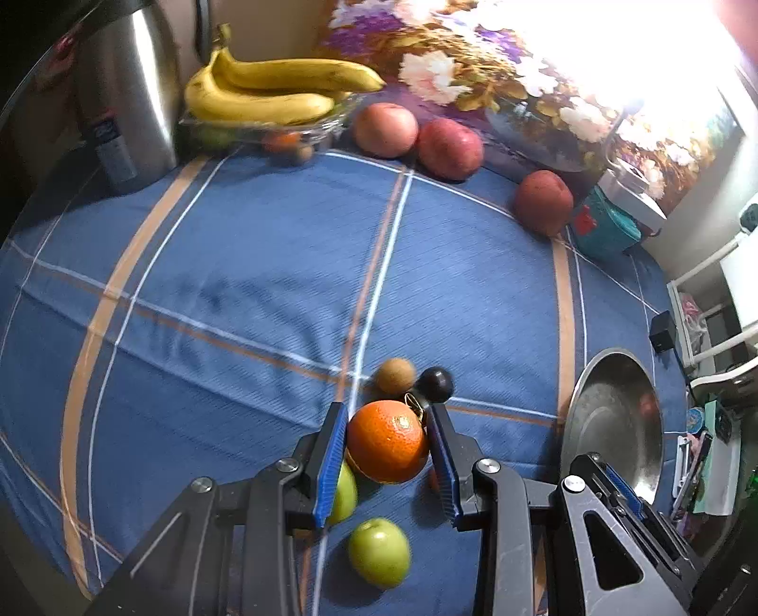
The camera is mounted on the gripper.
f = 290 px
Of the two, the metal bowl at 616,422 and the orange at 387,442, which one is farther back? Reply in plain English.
Of the metal bowl at 616,422 and the orange at 387,442, the one sitting further away is the metal bowl.
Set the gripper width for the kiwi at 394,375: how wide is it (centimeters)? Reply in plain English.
The real width of the kiwi at 394,375 is roughly 3.1 cm.
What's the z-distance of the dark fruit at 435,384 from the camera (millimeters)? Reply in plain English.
The distance from the camera to the dark fruit at 435,384 is 195 mm.
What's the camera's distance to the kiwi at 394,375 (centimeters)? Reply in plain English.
The camera is separated from the kiwi at 394,375 by 19.0 cm.
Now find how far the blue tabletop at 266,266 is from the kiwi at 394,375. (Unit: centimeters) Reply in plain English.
As the crow flies, the kiwi at 394,375 to the blue tabletop at 266,266 is 13.2 cm.
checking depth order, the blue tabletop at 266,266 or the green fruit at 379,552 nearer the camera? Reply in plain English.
Out of the blue tabletop at 266,266 and the green fruit at 379,552, closest to the camera is the green fruit.
